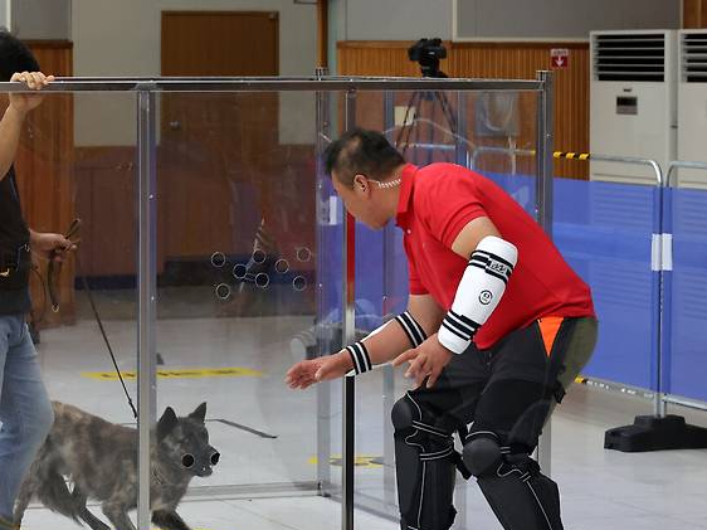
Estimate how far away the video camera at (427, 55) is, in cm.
1502.8
